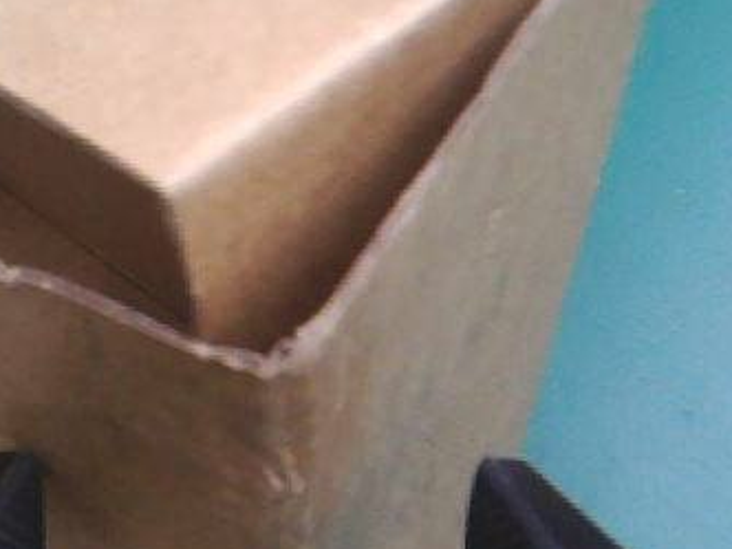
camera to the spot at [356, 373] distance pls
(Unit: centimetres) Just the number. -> 10.6
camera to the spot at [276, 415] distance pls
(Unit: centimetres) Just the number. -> 9.4
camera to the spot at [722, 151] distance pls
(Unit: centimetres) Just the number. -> 32.7
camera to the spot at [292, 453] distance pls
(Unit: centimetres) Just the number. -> 9.9
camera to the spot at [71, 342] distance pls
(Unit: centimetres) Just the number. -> 9.9
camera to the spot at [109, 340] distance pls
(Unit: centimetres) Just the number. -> 9.5
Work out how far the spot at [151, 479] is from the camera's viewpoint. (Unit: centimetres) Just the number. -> 10.9
